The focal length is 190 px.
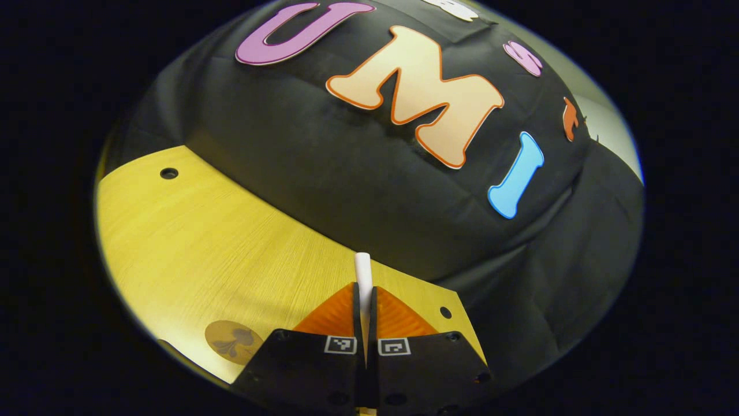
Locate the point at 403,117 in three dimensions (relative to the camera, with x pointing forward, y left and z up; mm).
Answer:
(318, -67, 211)

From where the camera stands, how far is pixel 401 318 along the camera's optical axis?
0.305ft

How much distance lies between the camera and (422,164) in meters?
0.367

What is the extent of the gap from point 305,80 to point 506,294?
0.951 metres

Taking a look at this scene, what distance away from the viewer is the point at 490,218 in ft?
1.407

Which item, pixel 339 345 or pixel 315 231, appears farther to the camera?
pixel 315 231

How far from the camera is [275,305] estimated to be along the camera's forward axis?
0.229m

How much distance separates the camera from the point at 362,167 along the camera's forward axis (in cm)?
37.2

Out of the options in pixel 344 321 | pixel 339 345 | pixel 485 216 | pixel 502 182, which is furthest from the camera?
pixel 485 216

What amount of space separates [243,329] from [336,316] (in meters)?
0.200

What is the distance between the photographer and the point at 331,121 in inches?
12.54

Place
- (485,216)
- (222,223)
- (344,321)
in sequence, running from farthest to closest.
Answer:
(485,216)
(222,223)
(344,321)

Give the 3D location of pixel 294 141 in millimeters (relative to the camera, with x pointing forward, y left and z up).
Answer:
(336, 156, 166)

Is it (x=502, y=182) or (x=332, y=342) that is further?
(x=502, y=182)

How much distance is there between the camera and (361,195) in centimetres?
40.3

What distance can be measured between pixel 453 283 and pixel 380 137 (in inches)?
22.80

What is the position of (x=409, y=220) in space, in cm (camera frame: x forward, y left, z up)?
(43.5, -9.7, -2.4)

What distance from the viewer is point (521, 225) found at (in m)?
0.441

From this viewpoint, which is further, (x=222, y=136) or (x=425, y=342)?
(x=222, y=136)

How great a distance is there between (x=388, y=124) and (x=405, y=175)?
127 mm

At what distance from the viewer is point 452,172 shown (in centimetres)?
37.4

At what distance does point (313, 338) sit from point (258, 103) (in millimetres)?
450

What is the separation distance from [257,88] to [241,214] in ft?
1.062
